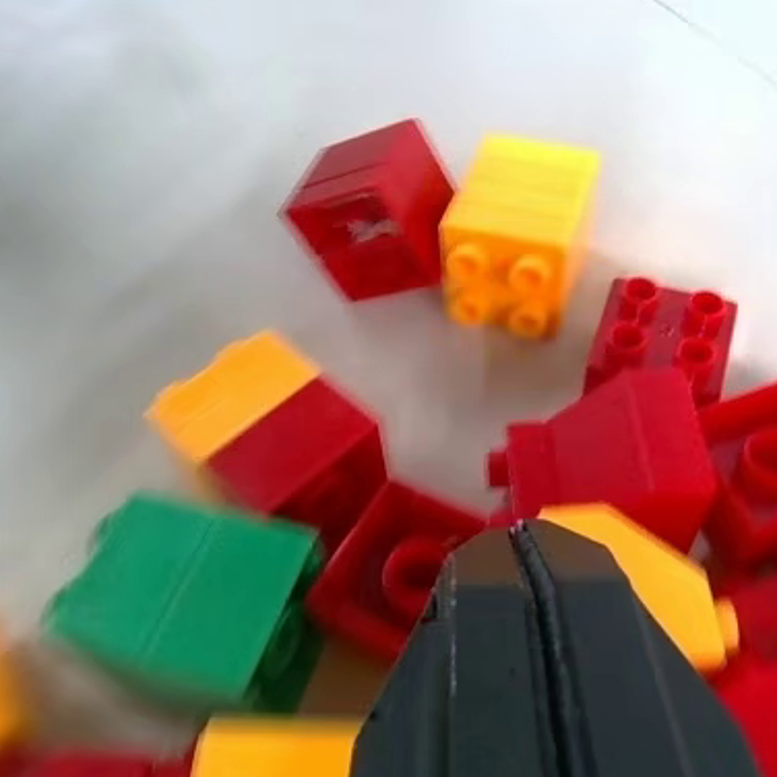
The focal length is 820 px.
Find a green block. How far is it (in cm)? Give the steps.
Position in the image: (189, 594)
Opposite edges: (75, 580), (312, 629)
Size in pixels = √((312 - 75)² + (629 - 580)²) = 242 px
Physical size ≈ 3.8 cm
Distance = focal length · physical size / size in pixels = 820 · 3.8 / 242 = 12.9 cm
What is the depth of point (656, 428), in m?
0.141
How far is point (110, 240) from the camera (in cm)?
21.6
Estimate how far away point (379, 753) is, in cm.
6.3
